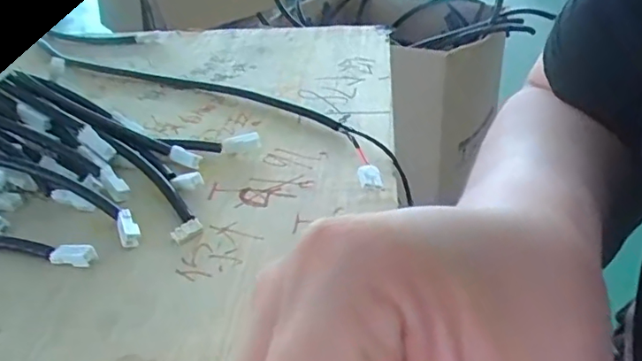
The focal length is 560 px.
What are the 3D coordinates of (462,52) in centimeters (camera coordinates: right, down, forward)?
(30.7, -27.6, 120.8)

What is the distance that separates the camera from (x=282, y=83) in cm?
54.2

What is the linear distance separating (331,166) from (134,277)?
159 millimetres

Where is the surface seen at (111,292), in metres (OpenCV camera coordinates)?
(-0.120, 0.064, 0.321)

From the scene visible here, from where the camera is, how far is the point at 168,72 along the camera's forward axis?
57.7 cm

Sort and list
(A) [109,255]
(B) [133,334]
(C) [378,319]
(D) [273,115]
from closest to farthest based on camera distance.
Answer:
(C) [378,319]
(B) [133,334]
(A) [109,255]
(D) [273,115]

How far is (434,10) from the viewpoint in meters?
1.523

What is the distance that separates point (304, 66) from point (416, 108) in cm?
62.5

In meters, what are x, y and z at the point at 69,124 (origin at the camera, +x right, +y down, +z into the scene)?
(-0.195, -0.044, 0.434)

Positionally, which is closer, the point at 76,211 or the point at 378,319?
the point at 378,319

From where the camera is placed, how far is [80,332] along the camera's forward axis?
0.987 ft

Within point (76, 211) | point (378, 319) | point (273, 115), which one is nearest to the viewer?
point (378, 319)

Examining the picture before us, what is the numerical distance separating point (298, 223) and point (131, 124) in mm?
188

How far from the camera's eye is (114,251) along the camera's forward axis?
0.352 m

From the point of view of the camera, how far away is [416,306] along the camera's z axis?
0.324 feet

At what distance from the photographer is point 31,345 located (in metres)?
0.295

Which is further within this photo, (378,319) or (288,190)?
(288,190)

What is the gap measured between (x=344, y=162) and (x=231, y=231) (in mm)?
104

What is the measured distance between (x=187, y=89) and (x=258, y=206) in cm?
22.2

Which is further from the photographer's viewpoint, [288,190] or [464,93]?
[464,93]

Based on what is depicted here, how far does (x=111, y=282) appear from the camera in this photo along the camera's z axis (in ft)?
1.073

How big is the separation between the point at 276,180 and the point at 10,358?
7.75 inches

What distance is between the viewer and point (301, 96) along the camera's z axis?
0.524m
